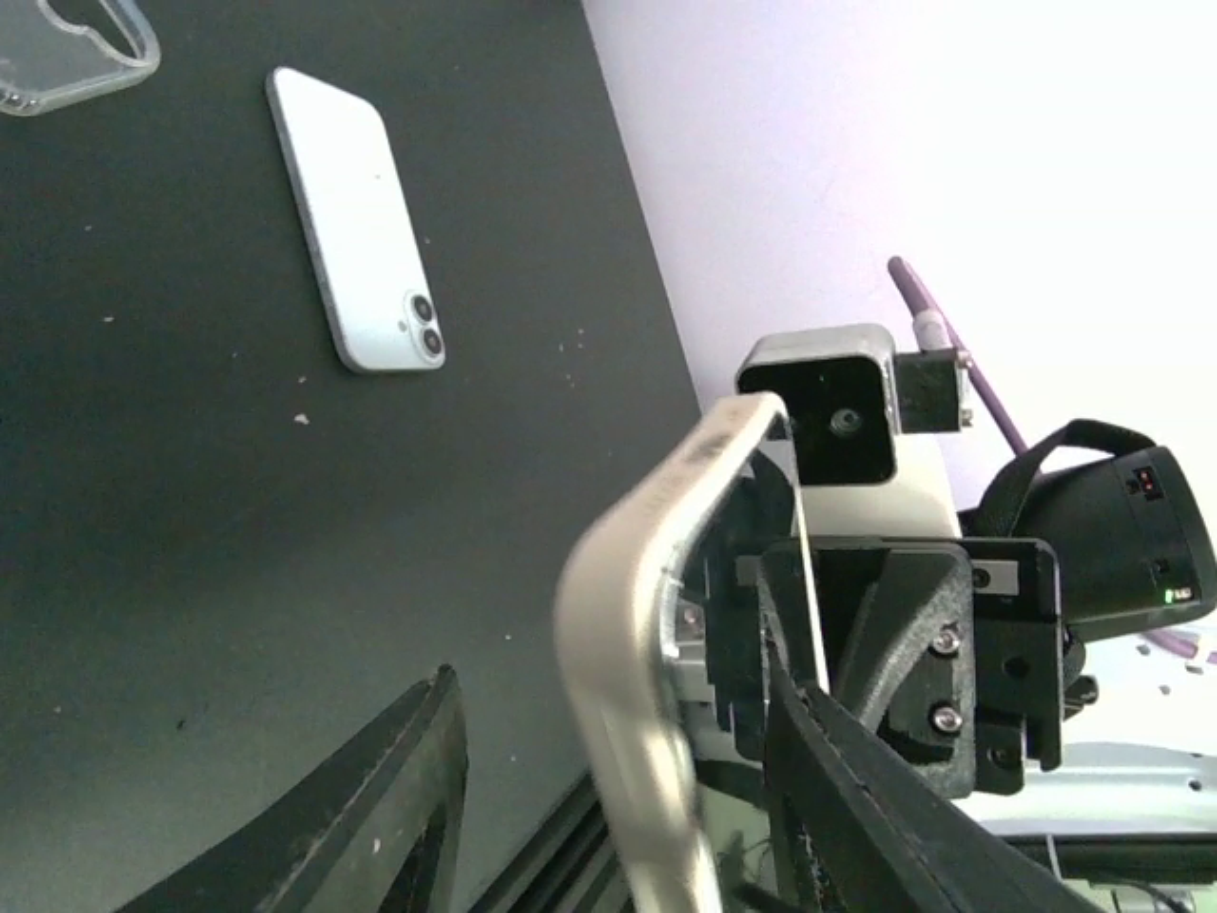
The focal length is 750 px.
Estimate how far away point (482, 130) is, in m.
0.500
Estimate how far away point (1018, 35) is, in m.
0.661
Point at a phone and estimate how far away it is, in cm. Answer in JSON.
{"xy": [366, 255], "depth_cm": 36.1}
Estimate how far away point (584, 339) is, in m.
0.562
